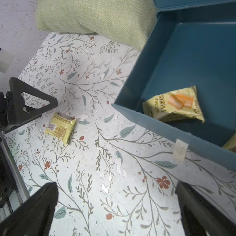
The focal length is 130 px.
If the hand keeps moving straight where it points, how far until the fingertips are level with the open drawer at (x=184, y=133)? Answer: 0.042 metres or so.
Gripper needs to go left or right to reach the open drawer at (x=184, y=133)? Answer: right
